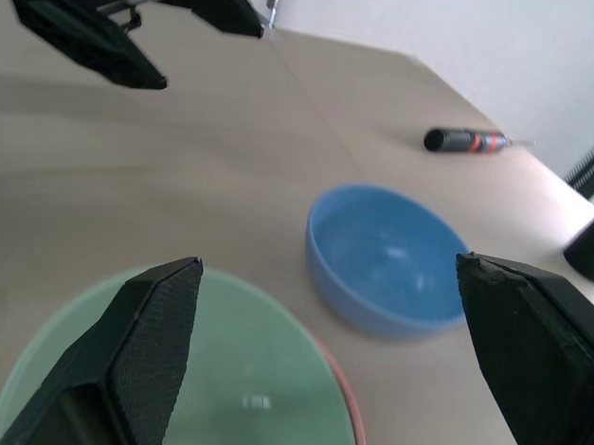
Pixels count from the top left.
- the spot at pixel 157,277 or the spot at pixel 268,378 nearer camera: The spot at pixel 157,277.
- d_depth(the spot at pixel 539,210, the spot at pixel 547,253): 0.069 metres.
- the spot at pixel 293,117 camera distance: 0.466 metres.
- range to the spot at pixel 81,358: 0.060 metres.
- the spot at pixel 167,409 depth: 0.075 metres.
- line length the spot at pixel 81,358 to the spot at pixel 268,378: 0.162 metres.
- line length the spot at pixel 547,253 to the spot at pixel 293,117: 0.334 metres.
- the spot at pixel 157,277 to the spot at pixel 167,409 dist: 0.027 metres.
